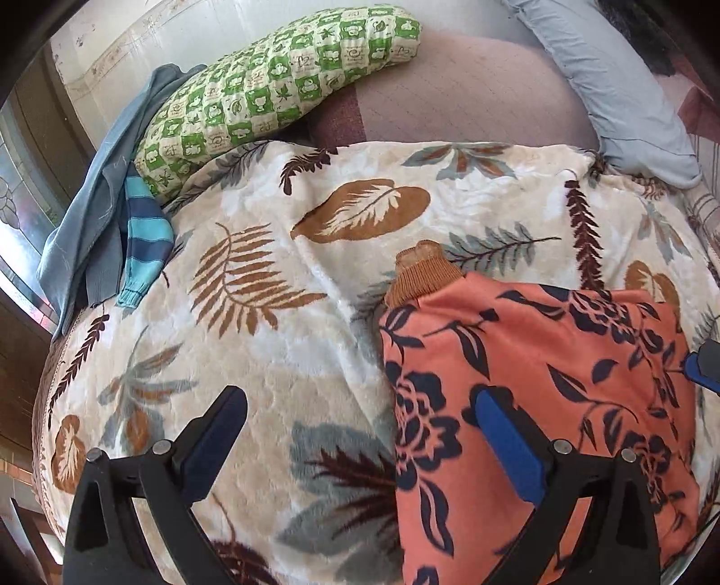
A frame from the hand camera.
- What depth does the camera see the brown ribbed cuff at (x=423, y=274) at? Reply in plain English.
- The brown ribbed cuff at (x=423, y=274) lies at roughly 6.2 in from the camera.
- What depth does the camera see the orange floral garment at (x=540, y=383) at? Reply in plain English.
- The orange floral garment at (x=540, y=383) lies at roughly 5.1 in from the camera.
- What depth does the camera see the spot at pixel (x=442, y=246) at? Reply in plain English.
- The spot at pixel (x=442, y=246) lies at roughly 9.9 in from the camera.
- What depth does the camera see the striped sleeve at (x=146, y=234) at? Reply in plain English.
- The striped sleeve at (x=146, y=234) lies at roughly 12.5 in from the camera.
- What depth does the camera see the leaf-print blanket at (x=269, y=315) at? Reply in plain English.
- The leaf-print blanket at (x=269, y=315) lies at roughly 9.3 in from the camera.
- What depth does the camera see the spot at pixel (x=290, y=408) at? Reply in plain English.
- The spot at pixel (x=290, y=408) lies at roughly 7.4 in from the camera.
